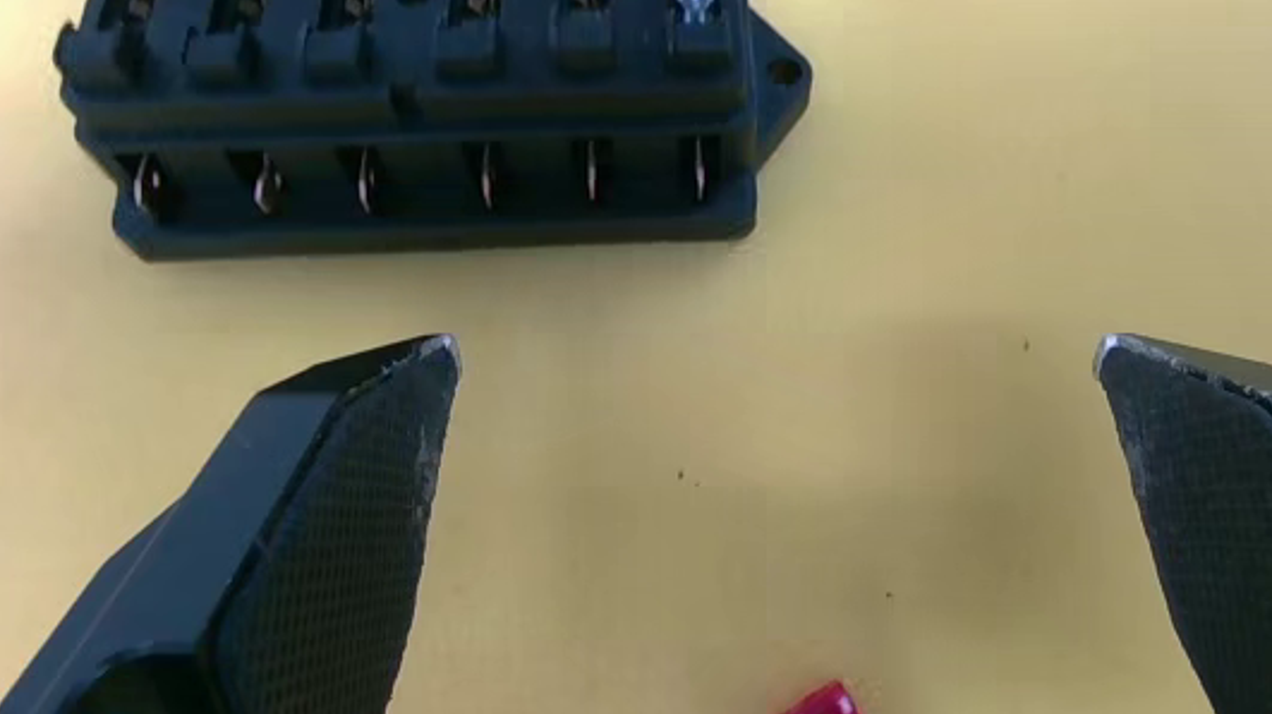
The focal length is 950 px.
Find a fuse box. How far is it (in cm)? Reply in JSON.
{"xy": [415, 80], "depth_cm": 11.7}
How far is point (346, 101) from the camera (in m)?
0.115
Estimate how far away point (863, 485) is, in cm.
11.8
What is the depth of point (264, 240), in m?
0.131
